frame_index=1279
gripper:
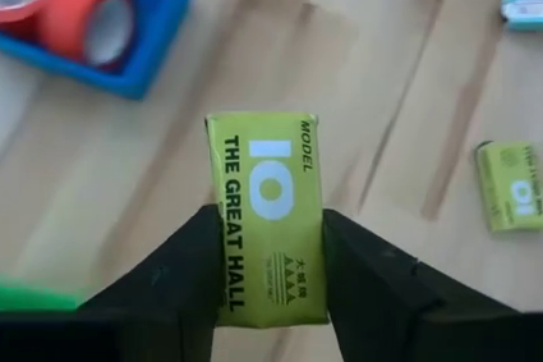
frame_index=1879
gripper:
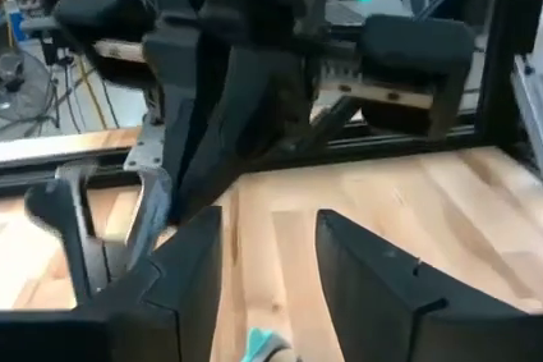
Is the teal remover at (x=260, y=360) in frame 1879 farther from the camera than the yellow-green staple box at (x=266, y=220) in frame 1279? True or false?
True.
